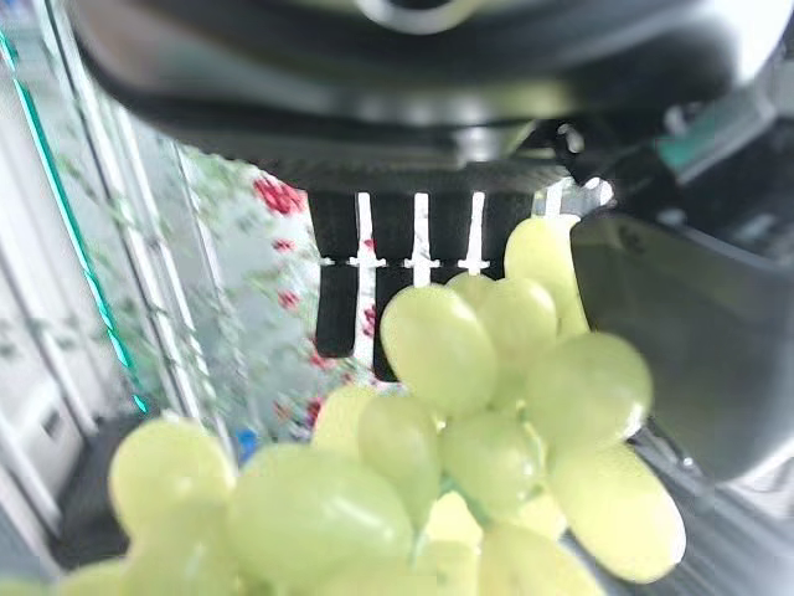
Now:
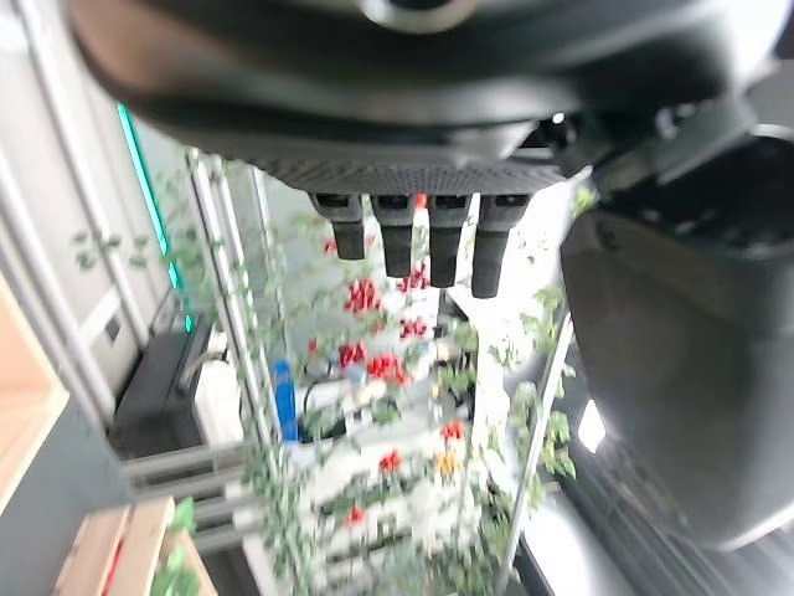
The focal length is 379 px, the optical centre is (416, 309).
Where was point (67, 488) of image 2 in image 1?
out of view
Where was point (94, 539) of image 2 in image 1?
out of view
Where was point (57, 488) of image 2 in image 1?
out of view
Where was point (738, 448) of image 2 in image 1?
moved
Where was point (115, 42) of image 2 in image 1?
on the gripper
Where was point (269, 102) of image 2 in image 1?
on the gripper
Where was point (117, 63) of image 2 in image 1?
on the gripper
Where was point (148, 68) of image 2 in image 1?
on the gripper
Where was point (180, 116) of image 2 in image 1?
on the gripper
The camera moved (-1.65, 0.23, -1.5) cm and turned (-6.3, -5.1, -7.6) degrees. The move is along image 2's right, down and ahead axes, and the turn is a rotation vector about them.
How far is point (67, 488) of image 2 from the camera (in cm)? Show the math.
Same point in image 1: out of view, so can't triangulate
Depth ≈ 61.1 cm
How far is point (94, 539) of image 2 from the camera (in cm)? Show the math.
Same point in image 1: out of view, so can't triangulate
Depth ≈ 60.1 cm
